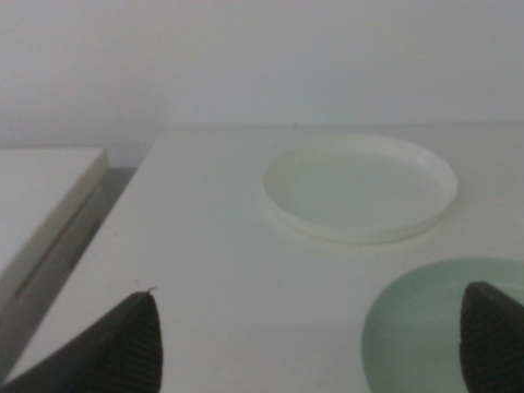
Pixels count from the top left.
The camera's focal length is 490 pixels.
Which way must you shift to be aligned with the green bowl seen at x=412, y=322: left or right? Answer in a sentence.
Aligning the TCP with the green bowl seen at x=412, y=322 requires a shift to the right.
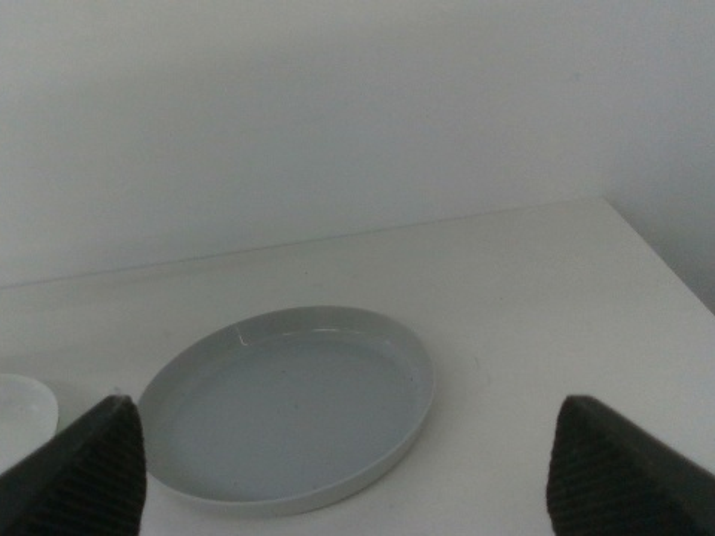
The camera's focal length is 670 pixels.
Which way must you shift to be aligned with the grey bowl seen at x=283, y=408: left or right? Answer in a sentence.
Aligning the TCP with the grey bowl seen at x=283, y=408 requires a shift to the left.
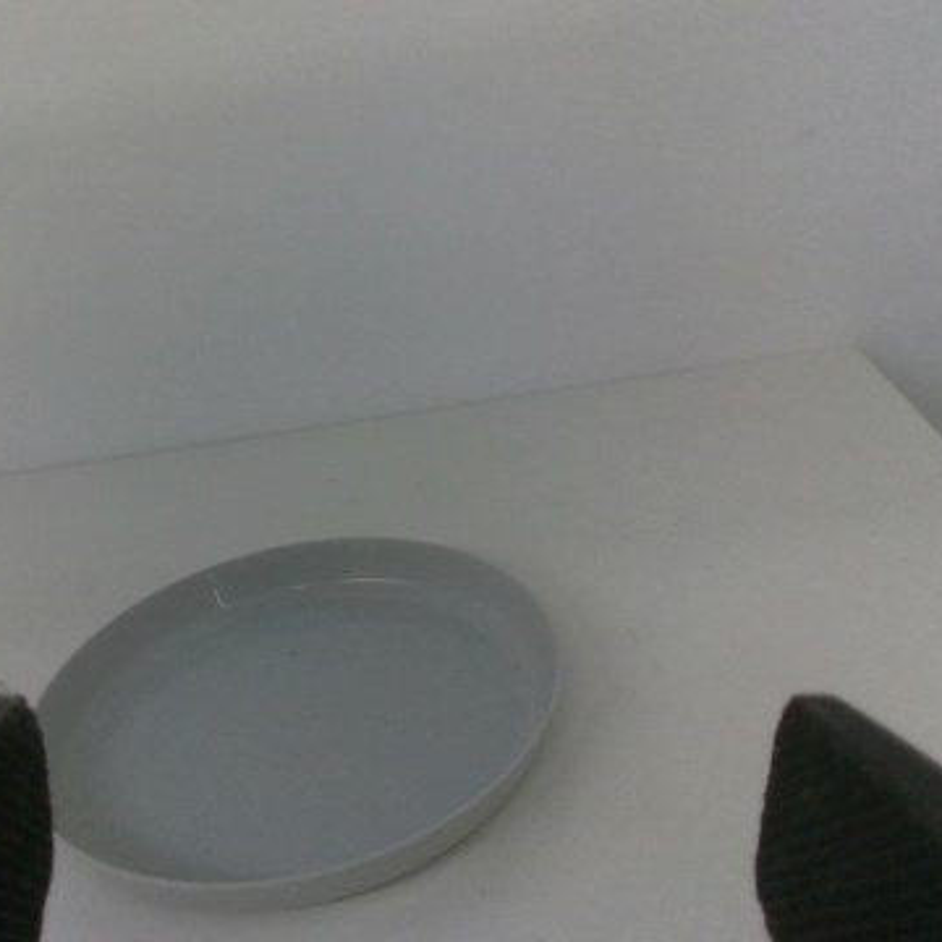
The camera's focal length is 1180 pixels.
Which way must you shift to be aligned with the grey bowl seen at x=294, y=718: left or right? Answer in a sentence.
Aligning the TCP with the grey bowl seen at x=294, y=718 requires a shift to the left.
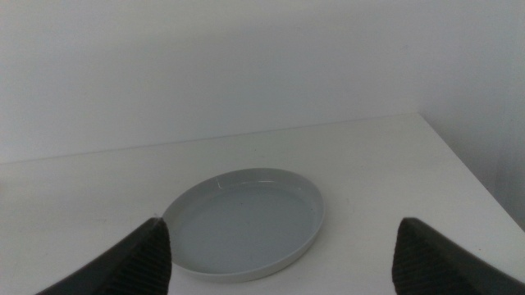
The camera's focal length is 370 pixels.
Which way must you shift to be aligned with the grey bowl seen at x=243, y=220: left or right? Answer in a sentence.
Aligning the TCP with the grey bowl seen at x=243, y=220 requires a shift to the left.
